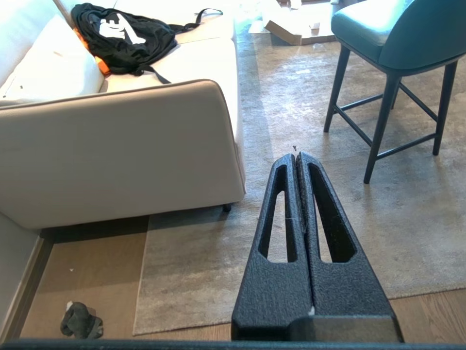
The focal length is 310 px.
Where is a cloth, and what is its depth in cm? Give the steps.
Location: (80, 320)
Opposite edges: (64, 316), (103, 328)
Span in the image = sqrt((103 - 64)^2 + (328 - 316)^2) = 41 px
True span ≈ 13.3 cm
Distance = focal length * true span / span in the image = 310 * 13.3 / 41 = 100.6 cm
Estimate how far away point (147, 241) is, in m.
1.262
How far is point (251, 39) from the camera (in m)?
2.188
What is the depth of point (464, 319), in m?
1.016
